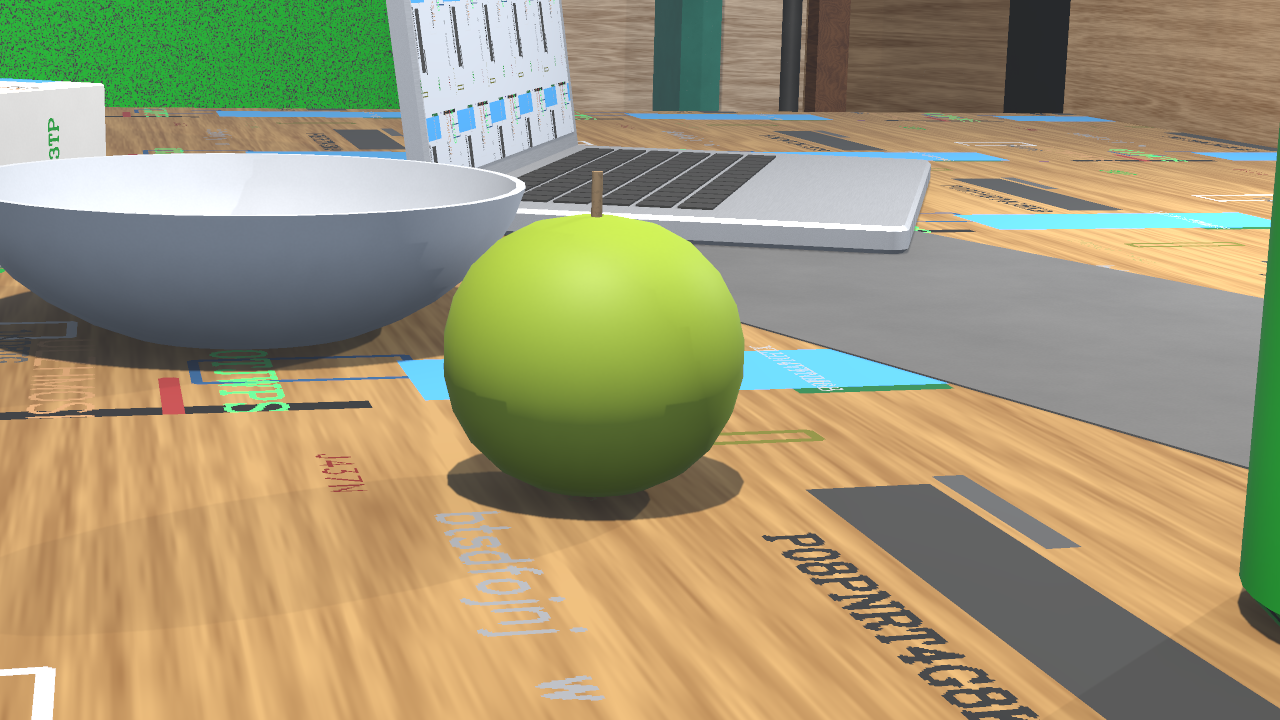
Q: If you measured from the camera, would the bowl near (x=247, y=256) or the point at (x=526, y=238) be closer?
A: The point at (x=526, y=238) is closer.
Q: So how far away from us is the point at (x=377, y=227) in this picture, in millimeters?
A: It's about 562 mm away.
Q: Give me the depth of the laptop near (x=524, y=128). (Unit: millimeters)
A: Roughly 1047 mm.
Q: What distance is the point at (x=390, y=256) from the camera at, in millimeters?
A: Depth: 571 mm.
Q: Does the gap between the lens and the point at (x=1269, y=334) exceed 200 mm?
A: Yep.
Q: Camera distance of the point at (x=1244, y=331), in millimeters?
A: About 675 mm.
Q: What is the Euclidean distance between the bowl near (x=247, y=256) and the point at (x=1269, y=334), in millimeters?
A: I'd say 297 mm.
